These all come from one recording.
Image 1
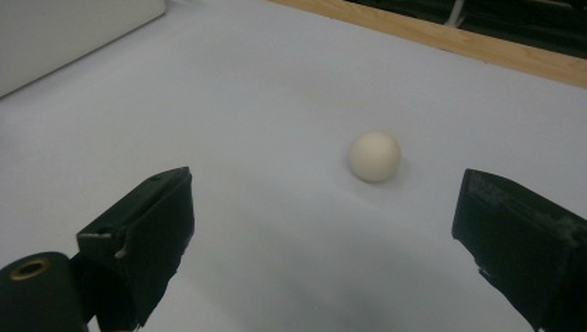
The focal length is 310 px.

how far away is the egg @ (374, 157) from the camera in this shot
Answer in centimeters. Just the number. 22.8
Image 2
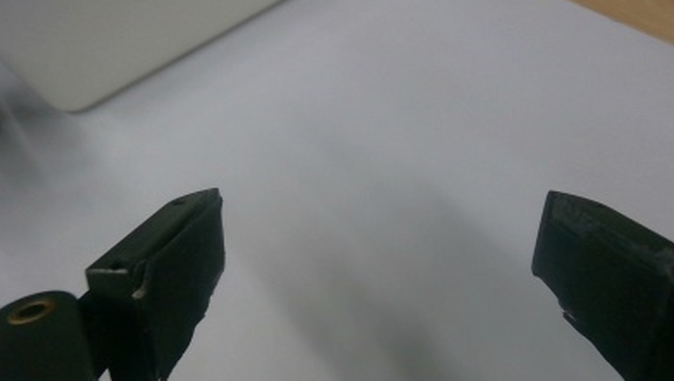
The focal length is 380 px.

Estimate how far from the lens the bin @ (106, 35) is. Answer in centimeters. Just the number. 24.6
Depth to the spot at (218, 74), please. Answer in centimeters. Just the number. 29.1
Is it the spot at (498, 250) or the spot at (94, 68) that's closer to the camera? spot at (498, 250)
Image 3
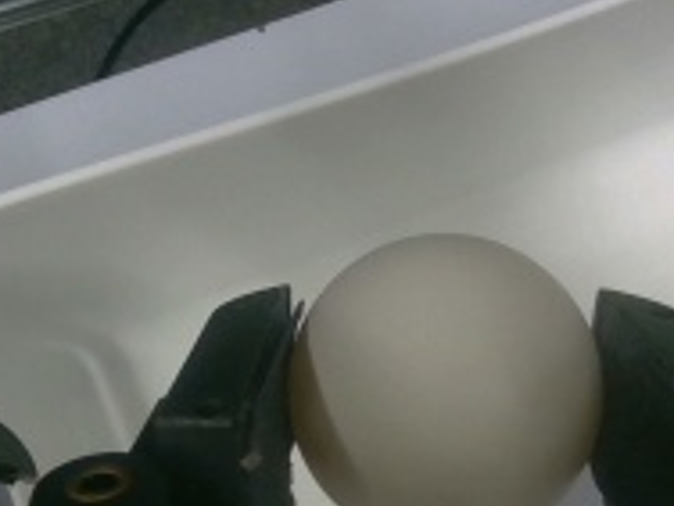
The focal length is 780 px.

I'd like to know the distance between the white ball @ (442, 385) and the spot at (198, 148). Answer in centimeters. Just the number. 10.3
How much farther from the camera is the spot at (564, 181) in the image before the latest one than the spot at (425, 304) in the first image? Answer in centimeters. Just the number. 3.4
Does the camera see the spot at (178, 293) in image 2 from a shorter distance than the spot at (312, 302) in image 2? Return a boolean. true
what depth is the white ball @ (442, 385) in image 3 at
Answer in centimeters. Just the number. 8.4
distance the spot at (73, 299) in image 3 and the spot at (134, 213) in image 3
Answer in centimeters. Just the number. 4.1
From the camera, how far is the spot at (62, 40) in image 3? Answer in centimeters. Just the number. 105.4
